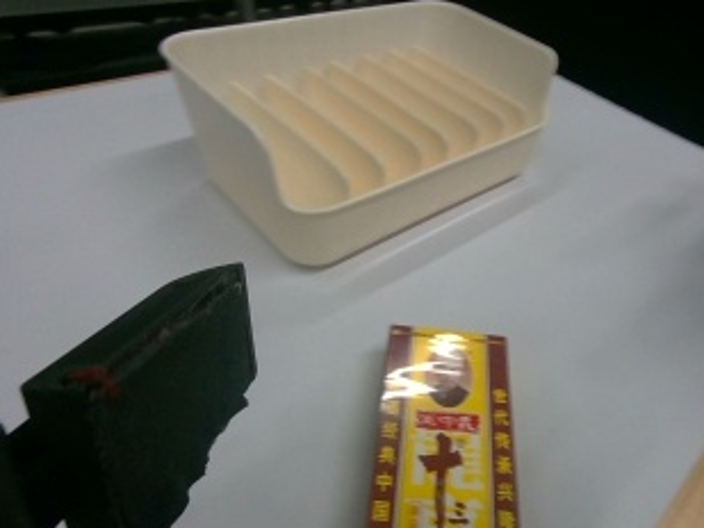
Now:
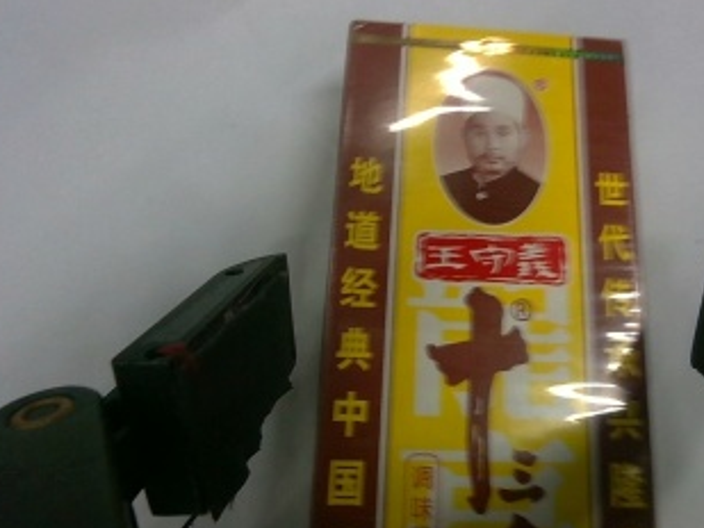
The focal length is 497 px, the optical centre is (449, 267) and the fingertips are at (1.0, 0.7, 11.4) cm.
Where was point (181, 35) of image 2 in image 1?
[305, 325]
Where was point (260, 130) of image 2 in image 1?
[339, 370]
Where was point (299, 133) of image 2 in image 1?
[357, 372]
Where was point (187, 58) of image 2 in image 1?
[307, 335]
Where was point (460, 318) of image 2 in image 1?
[433, 445]
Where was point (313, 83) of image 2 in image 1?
[367, 349]
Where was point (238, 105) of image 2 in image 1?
[330, 358]
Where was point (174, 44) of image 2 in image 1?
[301, 329]
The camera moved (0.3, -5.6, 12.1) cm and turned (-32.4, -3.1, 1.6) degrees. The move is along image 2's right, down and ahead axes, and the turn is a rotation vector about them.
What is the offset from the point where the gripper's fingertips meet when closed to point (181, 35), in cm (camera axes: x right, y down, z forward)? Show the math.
Same point in image 1: (305, 325)
Lens distortion: small
Without the rotation = (305, 325) rotated by (32.4, 3.1, -1.6) degrees = (319, 33)
Shift in x = 319 − 181 = 138 px
Pixels from centre = 319 − 449 = -130 px
Depth = (focal length × move right − pixels from centre × move ahead) / shift = (497 × 0.3 − (-130) × 12.1) / 138 = (149.1 − (-1573)) / 138 = 1722.1 / 138 = 12.5 cm
Right of the camera = (x − centre x) × depth / focal length = (181 − 449) × 12.5 / 497 = -6.7 cm
Down from the camera = (y − centre y) × depth / focal length = (35 − 267) × 12.5 / 497 = -5.8 cm
From the fingertips = (right, down, depth) − fingertips = (-6.7, -5.8, 12.5) − (1.0, 0.7, 11.4) = (-7.7, -6.5, 1.1) cm
Between the fingers? no
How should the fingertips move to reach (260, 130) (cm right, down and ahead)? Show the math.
Same point in image 1: (339, 370)
Lens distortion: small
Without the rotation = (339, 370) rotated by (32.4, 3.1, -1.6) degrees = (362, 83)
Shift in x = 362 − 260 = 102 px
Pixels from centre = 362 − 449 = -87 px
Depth = (focal length × move right − pixels from centre × move ahead) / shift = (497 × 0.3 − (-87) × 12.1) / 102 = (149.1 − (-1052.7)) / 102 = 1201.8 / 102 = 11.8 cm
Right of the camera = (x − centre x) × depth / focal length = (260 − 449) × 11.8 / 497 = -4.5 cm
Down from the camera = (y − centre y) × depth / focal length = (130 − 267) × 11.8 / 497 = -3.3 cm
From the fingertips = (right, down, depth) − fingertips = (-4.5, -3.3, 11.8) − (1.0, 0.7, 11.4) = (-5.5, -4.0, 0.4) cm
Between the fingers? no
